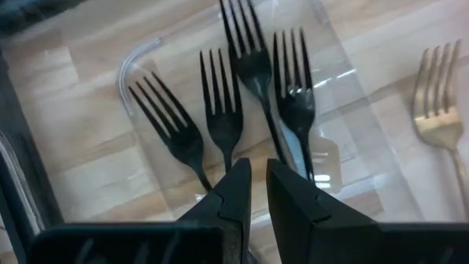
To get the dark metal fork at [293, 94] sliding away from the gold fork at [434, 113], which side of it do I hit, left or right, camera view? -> right
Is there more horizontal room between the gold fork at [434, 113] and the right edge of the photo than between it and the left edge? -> no
